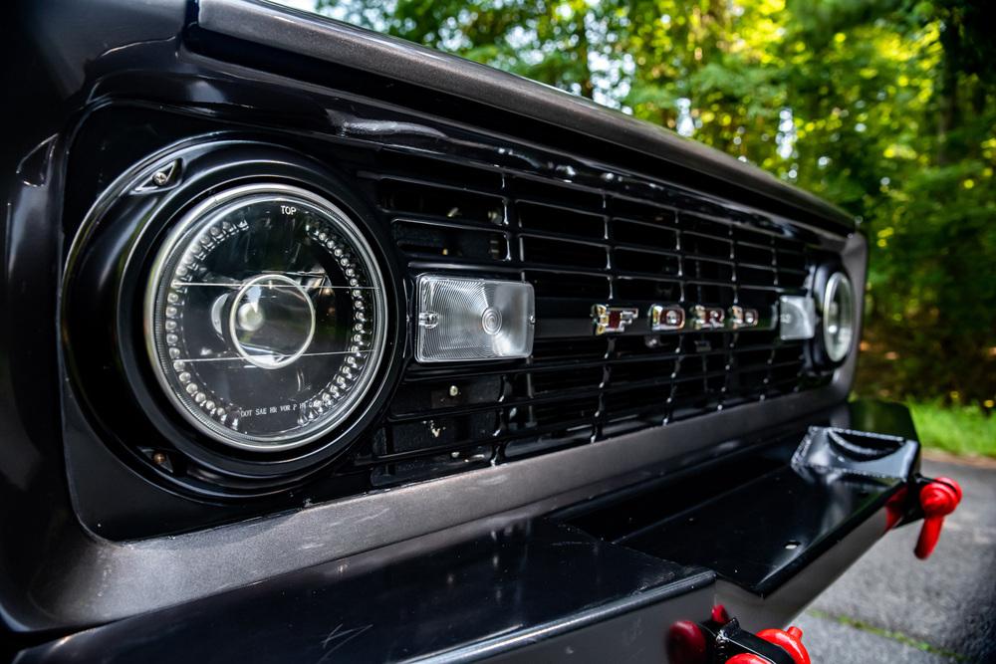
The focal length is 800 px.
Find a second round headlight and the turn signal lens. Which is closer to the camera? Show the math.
Second round headlight: at (838, 317), depth ≈ 136.6 cm
Turn signal lens: at (473, 320), depth ≈ 76.1 cm
Comparison: 76.1 < 136.6
Answer: turn signal lens
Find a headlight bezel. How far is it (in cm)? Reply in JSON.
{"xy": [122, 321], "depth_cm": 56.9}
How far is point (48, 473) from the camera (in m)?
0.56
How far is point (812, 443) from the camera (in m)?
1.16
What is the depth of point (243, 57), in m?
0.62
